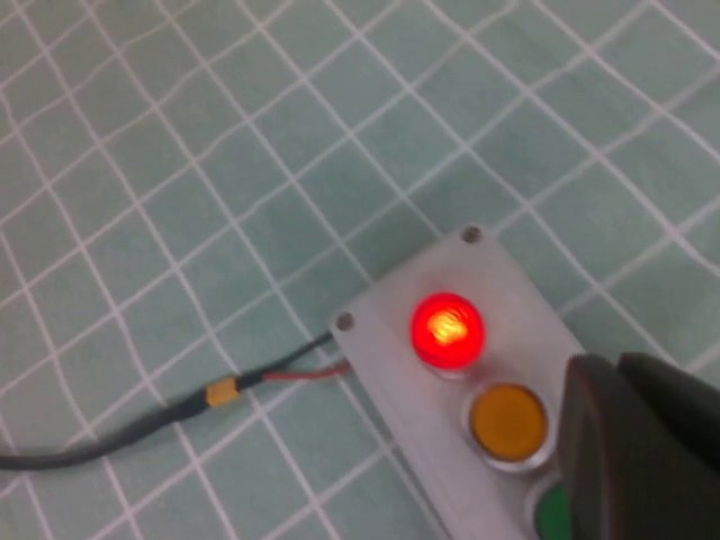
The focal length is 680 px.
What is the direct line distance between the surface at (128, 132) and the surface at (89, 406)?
around 6.7in
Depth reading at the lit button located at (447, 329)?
around 9.5in
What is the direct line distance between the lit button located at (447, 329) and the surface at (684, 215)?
around 5.8in
